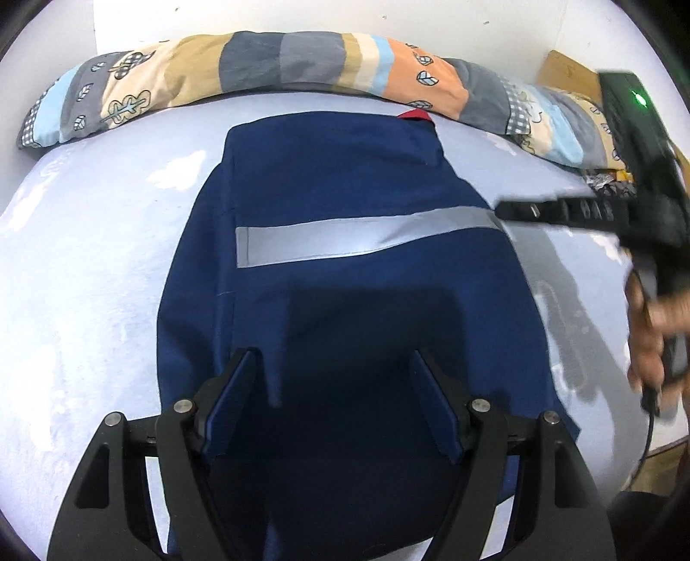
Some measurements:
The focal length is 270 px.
Prompt: Please report the distance between the lens and the navy garment at x=345, y=207. Tell me briefly.
Response: That's 0.144m.

Prompt: The navy garment at x=345, y=207 to the patchwork quilt at x=301, y=64, how far? Tell me briefly.
Response: My estimate is 0.369m.

Prompt: Estimate, in the real 3D scene, the distance from point x=254, y=242 to point x=404, y=78. Tell me briefly.
Response: Best guess: 0.442m.

Prompt: Give me the depth of the patchwork quilt at x=301, y=64. Tell me briefly.
Response: 0.325m from the camera.

Prompt: Is point x=436, y=308 nearer to the camera than point x=404, y=78, or the other way round? Tell me briefly.
Response: Point x=436, y=308 is nearer.

Prompt: Find the distance between point x=142, y=427 and the camera. Tell me briefly.
Response: Approximately 0.058m.

